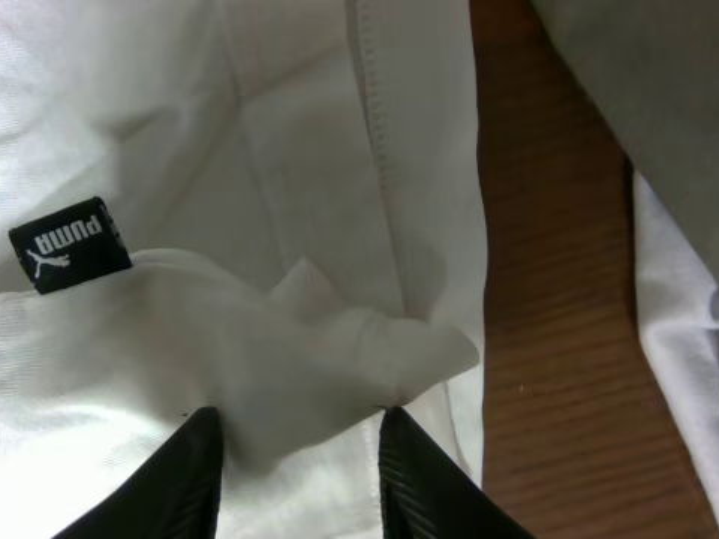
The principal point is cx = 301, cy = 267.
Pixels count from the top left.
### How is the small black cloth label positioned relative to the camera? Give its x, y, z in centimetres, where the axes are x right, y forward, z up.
(-5.0, 10.6, 0.4)

